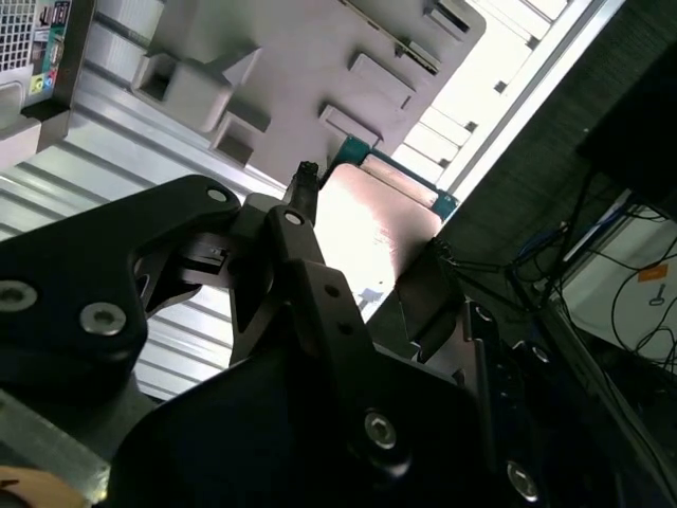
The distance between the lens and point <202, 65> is 224 millimetres.
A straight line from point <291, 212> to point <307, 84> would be 270 millimetres long.
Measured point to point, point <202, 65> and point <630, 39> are 1270 millimetres apart.
